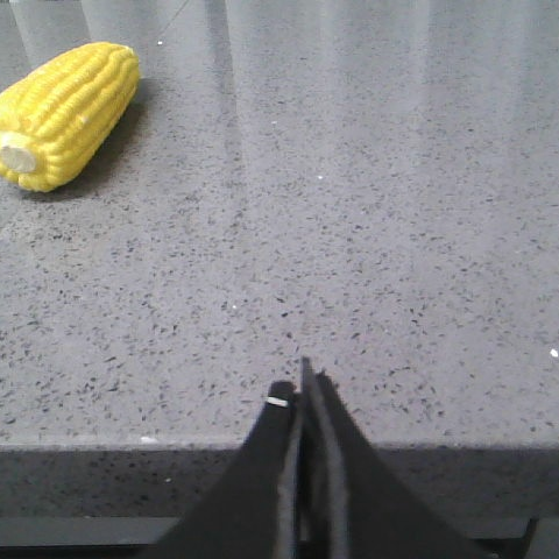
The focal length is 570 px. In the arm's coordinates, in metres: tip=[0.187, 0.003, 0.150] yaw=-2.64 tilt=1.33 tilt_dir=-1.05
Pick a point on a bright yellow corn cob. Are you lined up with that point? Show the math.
Bright yellow corn cob: pixel (59, 114)
Where the gripper would land if it went straight down: (321, 543)
Offset right in the picture ≈ -0.114 m
Offset up in the picture ≈ 0.189 m
Picture right, in the arm's axes = (cos(yaw), sin(yaw)) = (cos(-2.64), sin(-2.64)) = (-0.877, -0.481)
Picture up, in the arm's axes = (-sin(yaw), cos(yaw)) = (0.481, -0.877)
Move = offset right * picture right + offset up * picture up = -0.114 * (-0.877, -0.481) + 0.189 * (0.481, -0.877) = (0.191, -0.111) m
Target = tip + move = (0.187, 0.003) + (0.191, -0.111) = (0.378, -0.108) m
Distance to move = sqrt(0.191^2 + (-0.111)^2) = 0.221 m
Lined up (within 0.02 m)? 0.221 >= 0.02, so no
